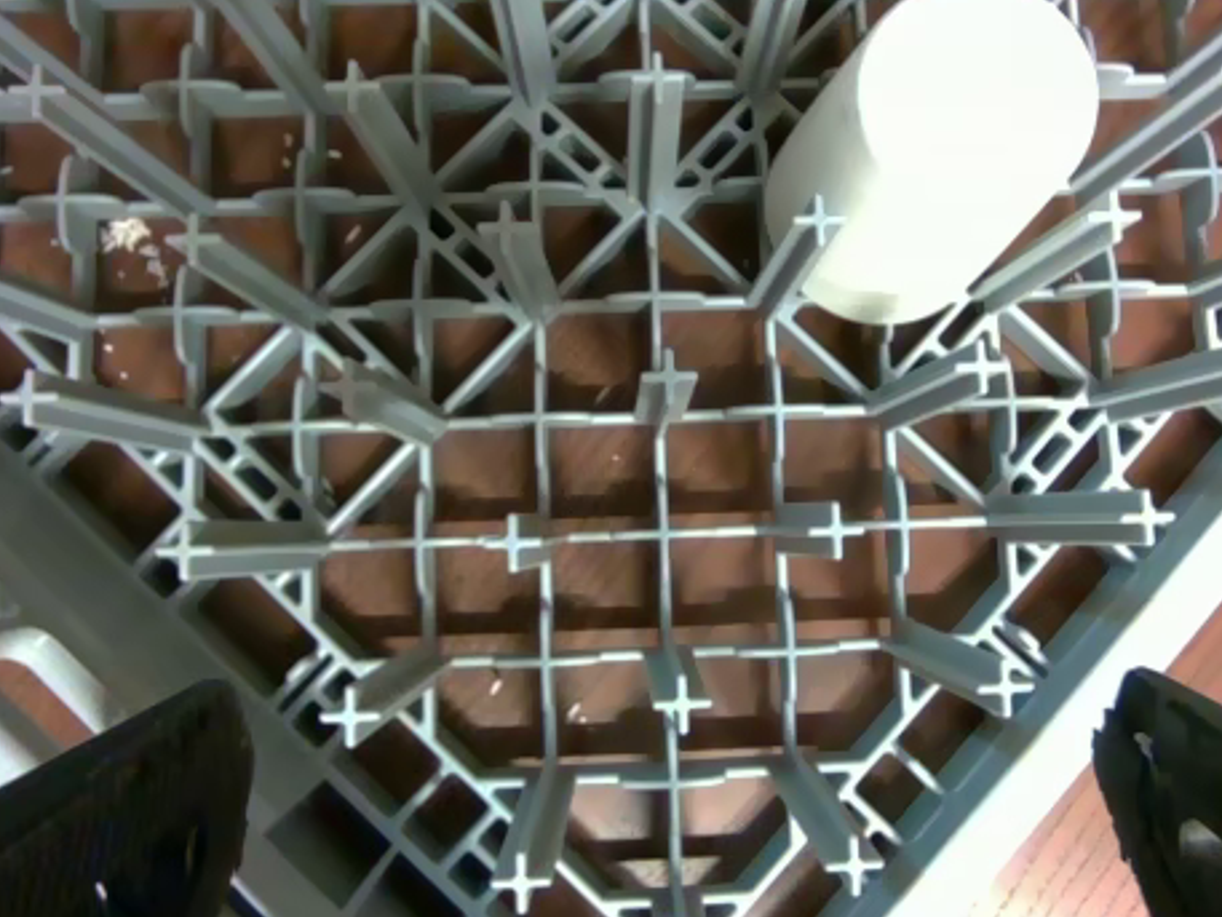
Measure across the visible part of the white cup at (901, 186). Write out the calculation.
Actual size ≈ 10.5 cm
Edge pixels: (804, 299), (1055, 7)
Size in the image = sqrt((1055 - 804)^2 + (299 - 7)^2) = 385 px
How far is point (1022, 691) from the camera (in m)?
0.28
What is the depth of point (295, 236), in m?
0.29
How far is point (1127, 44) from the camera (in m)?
0.31
